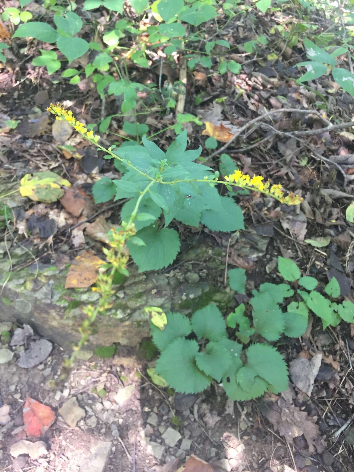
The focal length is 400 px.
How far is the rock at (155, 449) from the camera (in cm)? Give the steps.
Endpoints: (146, 446), (163, 453)
True size ≈ 2.6 cm
Apparent size = √((163 − 146)² + (453 − 446)²) = 18 px
Distance = focal length × true size ÷ apparent size = 400 × 2.6 ÷ 18 = 57.8 cm
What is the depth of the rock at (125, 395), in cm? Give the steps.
Endpoints: (133, 384), (118, 405)
True size ≈ 3.8 cm
Apparent size = √((133 − 118)² + (405 − 384)²) = 26 px
Distance = focal length × true size ÷ apparent size = 400 × 3.8 ÷ 26 = 58.5 cm
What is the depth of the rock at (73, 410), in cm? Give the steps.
Endpoints: (64, 402), (79, 420)
True size ≈ 3.5 cm
Apparent size = √((79 − 64)² + (420 − 402)²) = 23 px
Distance = focal length × true size ÷ apparent size = 400 × 3.5 ÷ 23 = 60.9 cm
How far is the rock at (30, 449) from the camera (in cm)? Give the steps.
Endpoints: (9, 449), (47, 451)
True size ≈ 5.2 cm
Apparent size = √((47 − 9)² + (451 − 449)²) = 38 px
Distance = focal length × true size ÷ apparent size = 400 × 5.2 ÷ 38 = 54.7 cm
